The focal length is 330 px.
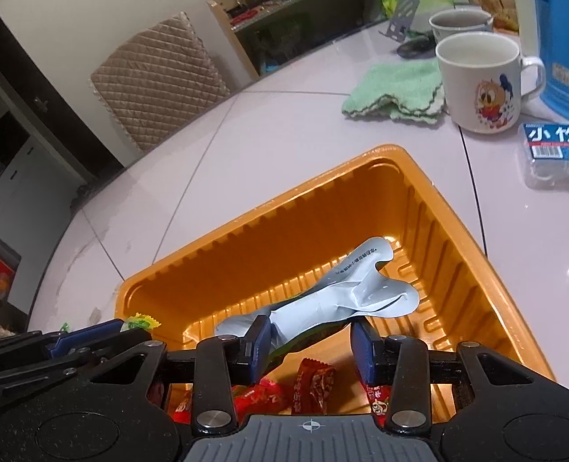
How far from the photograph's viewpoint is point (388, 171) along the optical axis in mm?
228

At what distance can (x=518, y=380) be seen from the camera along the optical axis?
62 mm

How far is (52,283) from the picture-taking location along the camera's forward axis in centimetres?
53.7

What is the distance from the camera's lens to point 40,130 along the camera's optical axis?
7.967 feet

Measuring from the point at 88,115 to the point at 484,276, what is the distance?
159.9 centimetres

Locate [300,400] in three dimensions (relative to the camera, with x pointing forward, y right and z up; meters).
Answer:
(0.195, 0.009, -0.110)

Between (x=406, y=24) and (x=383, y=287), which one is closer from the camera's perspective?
(x=383, y=287)

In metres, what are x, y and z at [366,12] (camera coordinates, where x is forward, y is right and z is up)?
(1.086, 0.304, 0.877)

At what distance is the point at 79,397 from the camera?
56 mm

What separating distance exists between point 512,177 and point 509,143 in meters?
0.049

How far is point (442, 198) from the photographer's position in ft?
0.608

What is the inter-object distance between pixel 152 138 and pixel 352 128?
1032 millimetres

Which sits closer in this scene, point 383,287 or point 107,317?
point 383,287

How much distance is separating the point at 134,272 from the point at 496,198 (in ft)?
1.389

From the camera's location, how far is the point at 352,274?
0.144 m

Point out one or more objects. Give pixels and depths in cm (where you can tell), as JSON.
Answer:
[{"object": "crumpled silver pouch", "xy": [334, 305], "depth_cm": 13.9}, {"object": "white cartoon mug", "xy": [481, 82], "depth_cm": 23.1}, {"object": "orange plastic tray", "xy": [481, 265], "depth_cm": 15.0}, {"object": "small clear box", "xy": [566, 153]}]

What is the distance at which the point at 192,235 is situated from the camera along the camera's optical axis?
1.291ft

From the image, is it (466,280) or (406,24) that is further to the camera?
(406,24)
